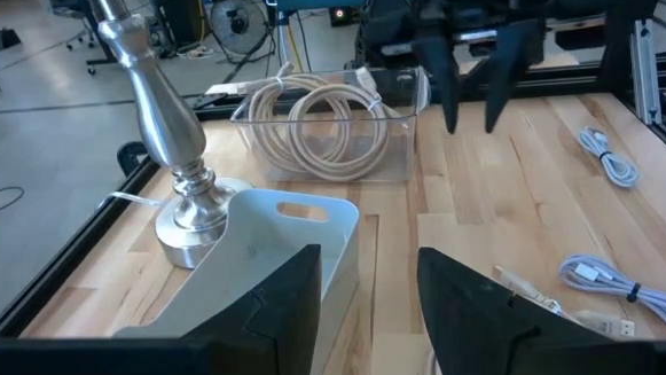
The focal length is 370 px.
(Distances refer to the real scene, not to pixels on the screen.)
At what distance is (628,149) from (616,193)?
0.365ft

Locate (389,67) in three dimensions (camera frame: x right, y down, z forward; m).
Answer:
(0.052, -0.112, 0.349)

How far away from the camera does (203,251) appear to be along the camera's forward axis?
401mm

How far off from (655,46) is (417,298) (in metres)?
0.577

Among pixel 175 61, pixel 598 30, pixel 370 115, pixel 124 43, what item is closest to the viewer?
pixel 598 30

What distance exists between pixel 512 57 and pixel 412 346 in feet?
0.802

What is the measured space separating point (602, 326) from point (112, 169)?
8.887 feet

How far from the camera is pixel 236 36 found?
390.0 centimetres

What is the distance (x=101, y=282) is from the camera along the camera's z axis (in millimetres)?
409

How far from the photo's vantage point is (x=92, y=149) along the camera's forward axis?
2.690 metres

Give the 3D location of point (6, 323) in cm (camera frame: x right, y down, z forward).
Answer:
(-32.0, 13.4, 35.8)

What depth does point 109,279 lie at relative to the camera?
0.411m

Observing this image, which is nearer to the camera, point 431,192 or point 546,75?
point 431,192

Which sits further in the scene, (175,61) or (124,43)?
(175,61)

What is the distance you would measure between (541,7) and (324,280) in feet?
0.952

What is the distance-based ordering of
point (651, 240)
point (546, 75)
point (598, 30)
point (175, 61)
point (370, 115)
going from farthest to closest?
point (175, 61) → point (546, 75) → point (370, 115) → point (651, 240) → point (598, 30)

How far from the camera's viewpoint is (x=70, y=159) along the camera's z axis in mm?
2598

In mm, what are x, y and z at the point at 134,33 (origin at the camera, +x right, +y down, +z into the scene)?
(-164, -127, 310)

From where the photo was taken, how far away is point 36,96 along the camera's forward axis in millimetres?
3754

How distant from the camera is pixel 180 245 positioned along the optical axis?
39.7 centimetres

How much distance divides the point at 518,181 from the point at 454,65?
227 mm

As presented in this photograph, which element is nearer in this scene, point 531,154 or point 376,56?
point 376,56

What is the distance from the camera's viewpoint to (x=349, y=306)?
13.76 inches
